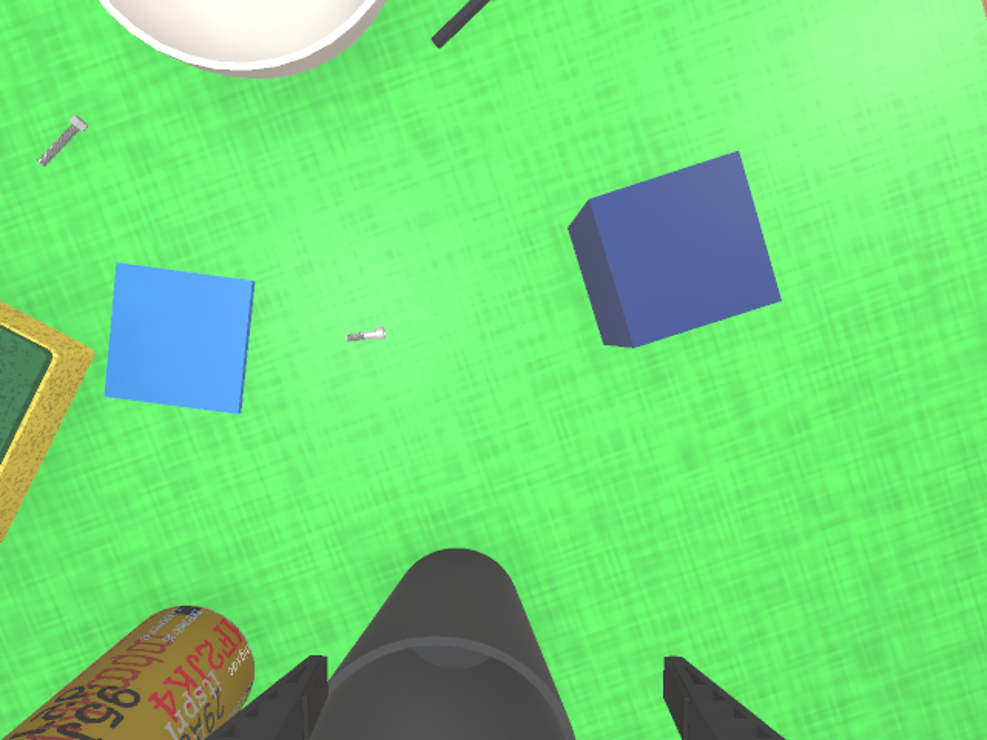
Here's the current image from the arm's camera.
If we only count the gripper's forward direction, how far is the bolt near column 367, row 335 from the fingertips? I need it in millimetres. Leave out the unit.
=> 130
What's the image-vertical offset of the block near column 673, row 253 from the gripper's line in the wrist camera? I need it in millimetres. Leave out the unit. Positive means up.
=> 122
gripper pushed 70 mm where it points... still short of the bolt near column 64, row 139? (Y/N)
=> Y.
